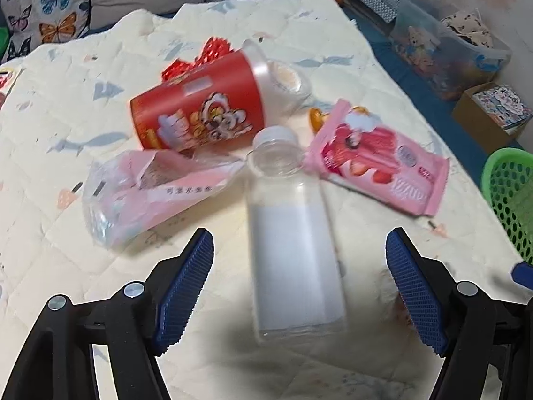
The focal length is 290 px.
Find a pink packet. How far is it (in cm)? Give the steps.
Position in the image: (356, 152)
Endpoints: (365, 193), (397, 131)
Size in the image = √((397 - 365)² + (193 - 131)²) = 70 px
Actual size ≈ 6.0 cm
Depth = focal length × actual size / size in the image = 290 × 6.0 / 70 = 24.9 cm
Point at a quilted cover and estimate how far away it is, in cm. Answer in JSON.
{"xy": [223, 383], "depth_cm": 13.9}
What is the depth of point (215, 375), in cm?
14.1
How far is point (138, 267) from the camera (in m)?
0.18
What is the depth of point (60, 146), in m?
0.24
